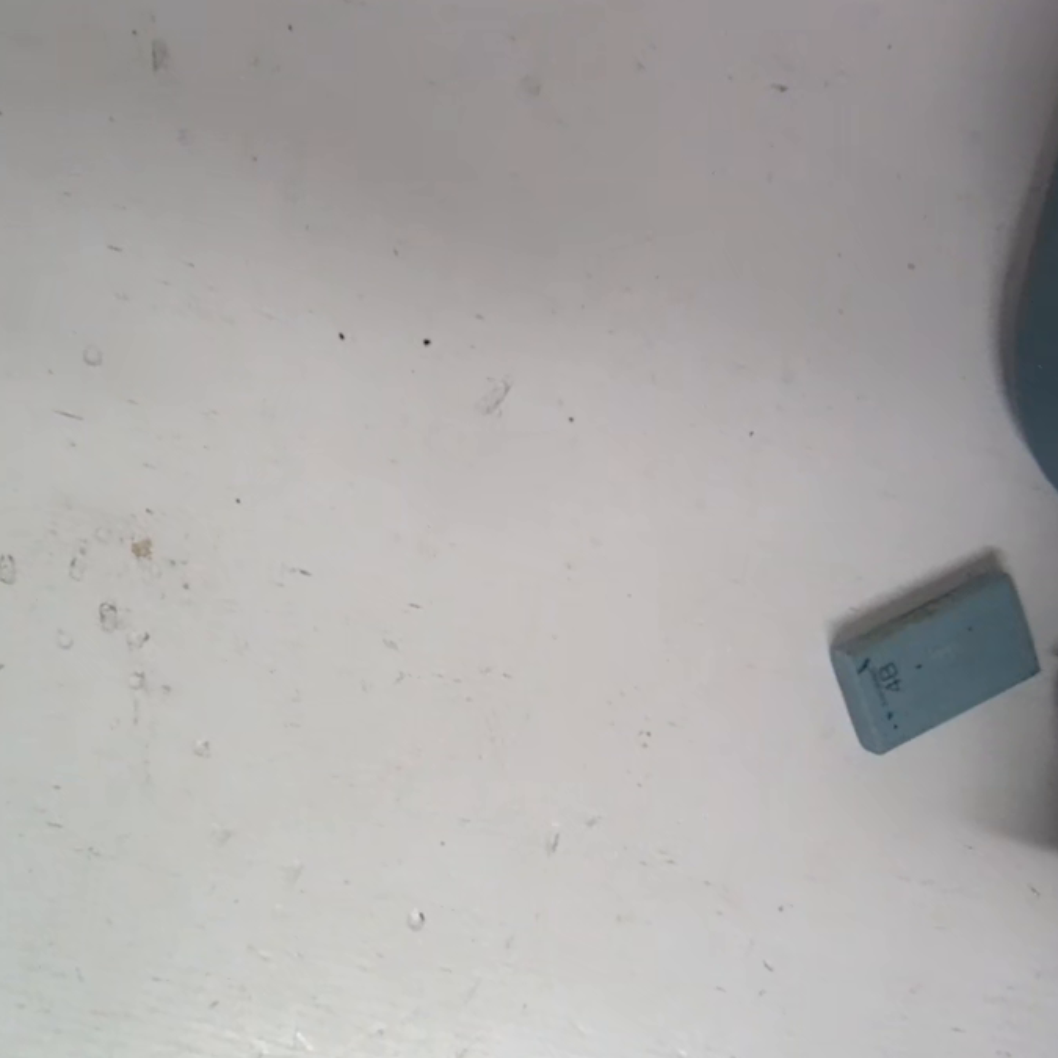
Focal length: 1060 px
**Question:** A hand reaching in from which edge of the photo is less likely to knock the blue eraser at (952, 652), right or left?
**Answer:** Left.

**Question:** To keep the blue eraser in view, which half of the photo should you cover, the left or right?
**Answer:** Left.

